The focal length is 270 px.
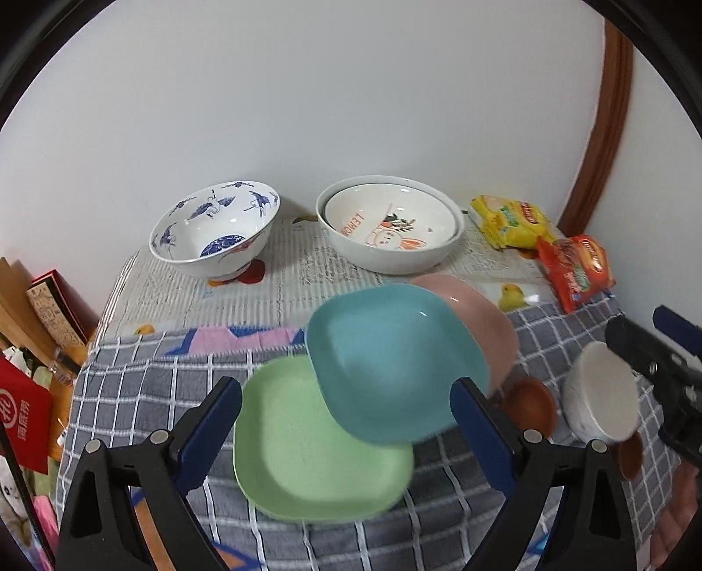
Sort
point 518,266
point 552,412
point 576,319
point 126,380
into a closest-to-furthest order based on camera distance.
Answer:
point 552,412 → point 126,380 → point 576,319 → point 518,266

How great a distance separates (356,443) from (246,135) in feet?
1.350

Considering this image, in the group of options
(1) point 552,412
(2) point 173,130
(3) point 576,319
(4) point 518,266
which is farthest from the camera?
(4) point 518,266

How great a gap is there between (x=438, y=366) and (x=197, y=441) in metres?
0.206

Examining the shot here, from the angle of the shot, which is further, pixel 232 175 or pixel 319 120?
pixel 232 175

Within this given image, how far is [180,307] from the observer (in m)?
0.307

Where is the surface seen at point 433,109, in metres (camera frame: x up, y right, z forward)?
(0.307, 0.136, 0.324)

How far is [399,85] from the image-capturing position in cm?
29.2

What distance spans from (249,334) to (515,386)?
274 mm

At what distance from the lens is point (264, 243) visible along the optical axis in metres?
0.315

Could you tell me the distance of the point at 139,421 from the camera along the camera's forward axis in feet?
0.622

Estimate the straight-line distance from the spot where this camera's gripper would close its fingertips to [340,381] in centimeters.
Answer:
9.0

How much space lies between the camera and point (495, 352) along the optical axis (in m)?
0.252

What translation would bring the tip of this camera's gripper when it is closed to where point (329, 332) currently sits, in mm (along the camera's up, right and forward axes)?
(11, -15, 105)

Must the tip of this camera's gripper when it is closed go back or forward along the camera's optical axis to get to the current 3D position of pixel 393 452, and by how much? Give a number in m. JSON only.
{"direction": "forward", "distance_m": 0.063}

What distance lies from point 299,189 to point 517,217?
0.367 metres

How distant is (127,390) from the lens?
0.216m

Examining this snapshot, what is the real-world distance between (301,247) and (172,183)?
0.810ft

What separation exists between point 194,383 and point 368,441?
0.603ft

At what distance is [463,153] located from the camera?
38.6cm

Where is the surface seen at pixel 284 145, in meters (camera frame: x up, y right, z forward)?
(0.238, -0.092, 0.342)

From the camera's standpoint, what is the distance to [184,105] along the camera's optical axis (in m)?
0.252

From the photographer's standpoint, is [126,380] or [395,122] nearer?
[126,380]

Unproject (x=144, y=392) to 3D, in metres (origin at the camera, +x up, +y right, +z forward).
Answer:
(-0.090, -0.209, 0.211)

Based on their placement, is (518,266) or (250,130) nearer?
(250,130)

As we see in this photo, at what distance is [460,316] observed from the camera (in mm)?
292

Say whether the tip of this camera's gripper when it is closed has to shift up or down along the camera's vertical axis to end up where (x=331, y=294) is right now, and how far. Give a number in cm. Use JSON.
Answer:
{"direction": "up", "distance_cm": 4.8}
